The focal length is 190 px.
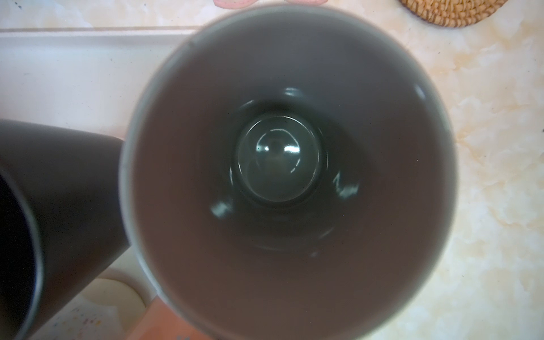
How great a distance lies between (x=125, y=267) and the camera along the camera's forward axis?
16.5cm

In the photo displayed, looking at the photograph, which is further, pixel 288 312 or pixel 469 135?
pixel 469 135

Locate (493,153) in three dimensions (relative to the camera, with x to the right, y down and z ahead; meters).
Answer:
(0.185, -0.007, 0.161)

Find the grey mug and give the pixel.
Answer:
(288, 170)

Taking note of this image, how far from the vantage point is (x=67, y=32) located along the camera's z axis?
0.483 feet

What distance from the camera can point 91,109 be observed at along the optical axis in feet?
0.50

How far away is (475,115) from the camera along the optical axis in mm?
158

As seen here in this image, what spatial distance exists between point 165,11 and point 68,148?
0.13m

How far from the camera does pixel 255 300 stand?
64 mm

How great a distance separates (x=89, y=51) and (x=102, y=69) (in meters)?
0.01

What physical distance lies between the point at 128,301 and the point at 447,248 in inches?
10.75

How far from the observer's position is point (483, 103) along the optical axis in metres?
0.16

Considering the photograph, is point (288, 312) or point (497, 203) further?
point (497, 203)

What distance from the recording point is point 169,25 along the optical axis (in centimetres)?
15.1

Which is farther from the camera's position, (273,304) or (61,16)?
(61,16)

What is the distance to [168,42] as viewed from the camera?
14.8 cm

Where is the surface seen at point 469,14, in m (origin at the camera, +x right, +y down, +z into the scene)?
(0.150, -0.107, 0.146)

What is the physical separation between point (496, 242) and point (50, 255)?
293mm
